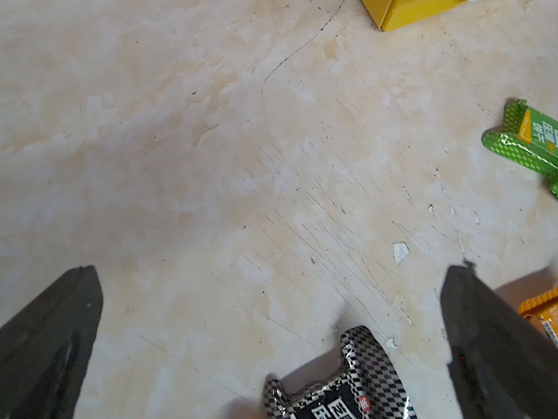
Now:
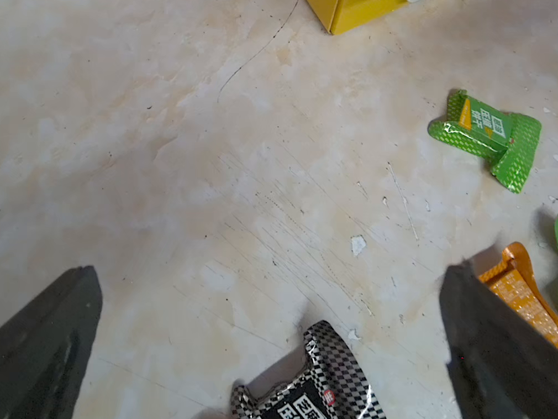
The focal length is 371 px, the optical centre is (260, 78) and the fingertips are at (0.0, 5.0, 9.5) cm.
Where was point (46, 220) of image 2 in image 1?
[91, 195]
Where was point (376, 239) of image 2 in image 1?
[420, 247]
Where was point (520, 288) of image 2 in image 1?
out of view
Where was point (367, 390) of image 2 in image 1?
[405, 402]
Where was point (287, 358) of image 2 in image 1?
[322, 358]
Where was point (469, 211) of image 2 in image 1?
[522, 228]
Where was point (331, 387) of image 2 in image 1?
[367, 394]
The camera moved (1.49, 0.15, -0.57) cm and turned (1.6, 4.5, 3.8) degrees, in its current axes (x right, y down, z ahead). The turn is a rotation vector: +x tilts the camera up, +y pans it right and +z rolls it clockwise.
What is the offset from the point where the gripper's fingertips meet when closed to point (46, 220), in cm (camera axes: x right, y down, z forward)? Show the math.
Same point in image 1: (91, 195)
Lens distortion: small
Corrected for the turn = (91, 195) rotated by (-1.6, -4.5, -3.8) degrees = (62, 224)
Shift in x = 62 - 46 = 16 px
Pixels from centre = 62 - 260 = -198 px
Depth = (focal length * move right - pixels from centre * move ahead) / shift = (371 * 1.49 - (-198) * (-0.57)) / 16 = (552.79 - 112.86) / 16 = 439.93 / 16 = 27.5 cm
Right of the camera ≈ -15.9 cm
Down from the camera ≈ 9.8 cm
From the fingertips = (right, down, depth) - fingertips = (-15.9, 9.8, 27.5) - (0.0, 5.0, 9.5) = (-15.9, 4.8, 18.0) cm
Would the fingertips close on that exact spot? no
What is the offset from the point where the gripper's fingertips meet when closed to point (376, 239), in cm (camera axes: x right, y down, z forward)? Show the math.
Same point in image 1: (420, 247)
Lens distortion: small
Corrected for the turn = (420, 247) rotated by (-1.6, -4.5, -3.8) degrees = (399, 244)
Shift in x = 399 - 376 = 23 px
Pixels from centre = 399 - 260 = 139 px
Depth = (focal length * move right - pixels from centre * move ahead) / shift = (371 * 1.49 - 139 * (-0.57)) / 23 = (552.79 - (-79.23)) / 23 = 632.02 / 23 = 27.5 cm
Right of the camera ≈ 8.6 cm
Down from the camera ≈ 11.1 cm
From the fingertips = (right, down, depth) - fingertips = (8.6, 11.1, 27.5) - (0.0, 5.0, 9.5) = (8.6, 6.1, 18.0) cm
Would the fingertips close on that exact spot? no
